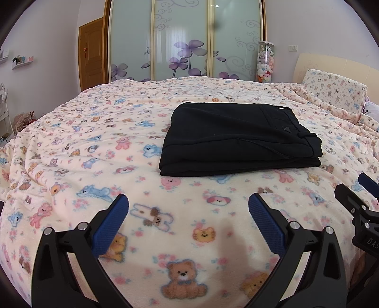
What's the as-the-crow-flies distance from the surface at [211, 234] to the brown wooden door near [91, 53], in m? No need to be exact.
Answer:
Around 3.31 meters, point to point.
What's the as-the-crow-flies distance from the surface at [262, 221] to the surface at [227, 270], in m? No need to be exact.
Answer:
Around 0.05 meters, point to point.
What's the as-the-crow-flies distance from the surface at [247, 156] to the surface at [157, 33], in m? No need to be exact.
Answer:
Around 2.27 meters, point to point.
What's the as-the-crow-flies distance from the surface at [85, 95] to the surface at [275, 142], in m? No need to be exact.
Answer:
Around 0.88 meters, point to point.
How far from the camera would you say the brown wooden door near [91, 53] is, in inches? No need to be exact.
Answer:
It's roughly 73 inches from the lens.
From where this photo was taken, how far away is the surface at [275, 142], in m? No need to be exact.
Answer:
The camera is 0.21 meters from the surface at [275, 142].
